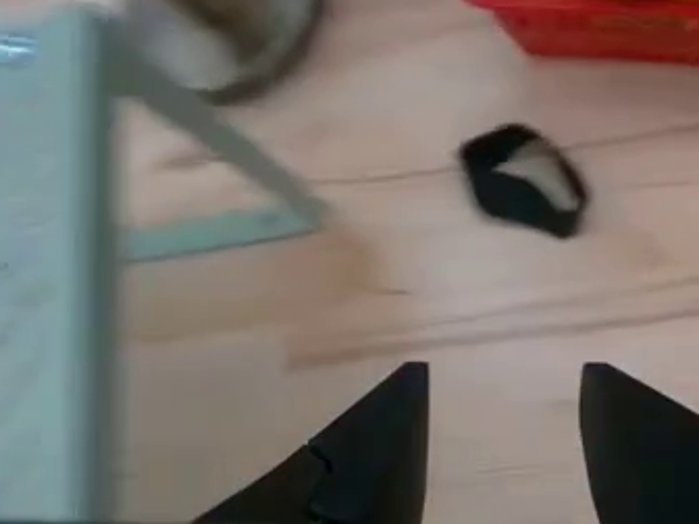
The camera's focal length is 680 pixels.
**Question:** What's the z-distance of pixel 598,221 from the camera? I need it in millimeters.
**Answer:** It's about 249mm away.

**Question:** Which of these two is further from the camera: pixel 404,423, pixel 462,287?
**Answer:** Pixel 462,287, I'd say.

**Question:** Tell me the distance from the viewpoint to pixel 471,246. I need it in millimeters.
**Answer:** I'd estimate 265mm.

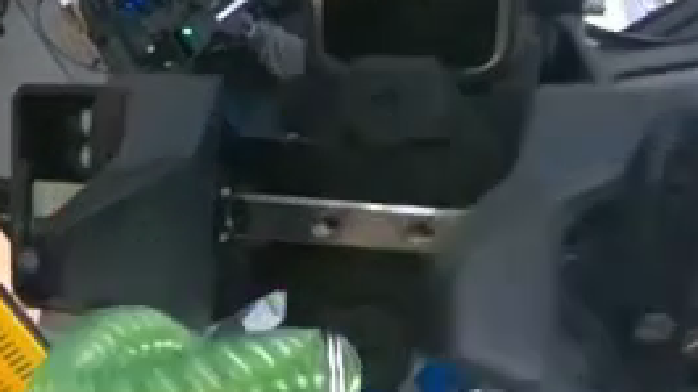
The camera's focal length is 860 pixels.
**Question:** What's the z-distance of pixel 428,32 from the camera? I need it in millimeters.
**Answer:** It's about 203mm away.

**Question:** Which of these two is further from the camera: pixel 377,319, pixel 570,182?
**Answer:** Pixel 377,319, I'd say.

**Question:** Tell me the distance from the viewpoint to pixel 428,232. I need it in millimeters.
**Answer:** I'd estimate 187mm.

